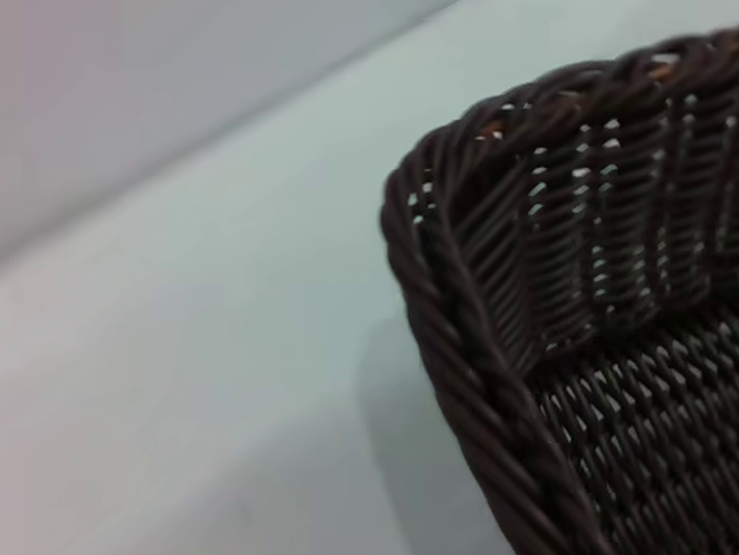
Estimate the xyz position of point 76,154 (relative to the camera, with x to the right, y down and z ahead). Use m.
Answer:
(-0.155, -0.065, 0.509)

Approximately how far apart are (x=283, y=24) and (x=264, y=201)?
10.3cm

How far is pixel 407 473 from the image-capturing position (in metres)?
0.400

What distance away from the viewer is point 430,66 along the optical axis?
1.798ft

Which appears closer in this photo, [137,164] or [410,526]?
[410,526]

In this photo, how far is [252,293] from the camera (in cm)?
46.8

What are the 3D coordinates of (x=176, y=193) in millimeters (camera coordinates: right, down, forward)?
(-105, -46, 518)

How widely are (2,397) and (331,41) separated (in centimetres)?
26.3

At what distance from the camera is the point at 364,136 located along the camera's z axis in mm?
522

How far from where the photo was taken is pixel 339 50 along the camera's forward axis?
1.834ft

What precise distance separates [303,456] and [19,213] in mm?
217

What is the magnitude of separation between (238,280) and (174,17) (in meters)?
0.139

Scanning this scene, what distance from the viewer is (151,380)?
44.6cm

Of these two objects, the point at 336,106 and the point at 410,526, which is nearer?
the point at 410,526

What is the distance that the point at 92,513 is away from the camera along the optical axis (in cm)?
40.9

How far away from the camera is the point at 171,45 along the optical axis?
1.629 ft

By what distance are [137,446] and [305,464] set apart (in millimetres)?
76

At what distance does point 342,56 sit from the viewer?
1.845ft

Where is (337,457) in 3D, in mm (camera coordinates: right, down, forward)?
(-13, 77, 407)

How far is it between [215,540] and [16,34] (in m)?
0.247
